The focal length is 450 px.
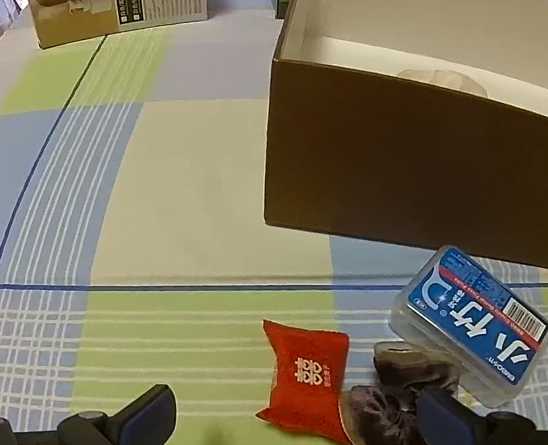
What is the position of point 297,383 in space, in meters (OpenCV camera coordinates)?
(0.010, 0.074, 0.197)

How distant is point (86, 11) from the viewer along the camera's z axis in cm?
39.3

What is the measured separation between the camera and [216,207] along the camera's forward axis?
0.291m

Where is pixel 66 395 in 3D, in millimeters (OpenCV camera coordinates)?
(-113, 89, 212)

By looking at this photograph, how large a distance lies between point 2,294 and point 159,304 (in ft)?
0.351

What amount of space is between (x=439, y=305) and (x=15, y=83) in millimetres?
416

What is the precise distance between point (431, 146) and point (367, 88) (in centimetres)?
4.6

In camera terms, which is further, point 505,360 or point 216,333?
point 216,333

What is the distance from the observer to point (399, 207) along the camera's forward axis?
252 millimetres

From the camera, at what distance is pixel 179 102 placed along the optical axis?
35.6 centimetres

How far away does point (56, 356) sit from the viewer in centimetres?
22.5

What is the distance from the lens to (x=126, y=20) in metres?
0.416

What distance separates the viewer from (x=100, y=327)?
238mm

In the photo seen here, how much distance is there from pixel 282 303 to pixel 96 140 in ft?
0.642

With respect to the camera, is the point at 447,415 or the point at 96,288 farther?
the point at 96,288

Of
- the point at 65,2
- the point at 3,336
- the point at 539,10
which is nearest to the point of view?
the point at 3,336

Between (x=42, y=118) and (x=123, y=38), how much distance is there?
131 mm

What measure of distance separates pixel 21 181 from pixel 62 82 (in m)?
0.123

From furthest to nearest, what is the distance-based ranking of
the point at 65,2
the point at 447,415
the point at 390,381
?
1. the point at 65,2
2. the point at 390,381
3. the point at 447,415

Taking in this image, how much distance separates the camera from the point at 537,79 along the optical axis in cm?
40.6

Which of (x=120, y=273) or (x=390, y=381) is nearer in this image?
(x=390, y=381)

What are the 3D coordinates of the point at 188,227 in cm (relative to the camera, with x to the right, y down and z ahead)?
(-5.4, 0.2, 28.1)

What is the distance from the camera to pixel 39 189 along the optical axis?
0.297m
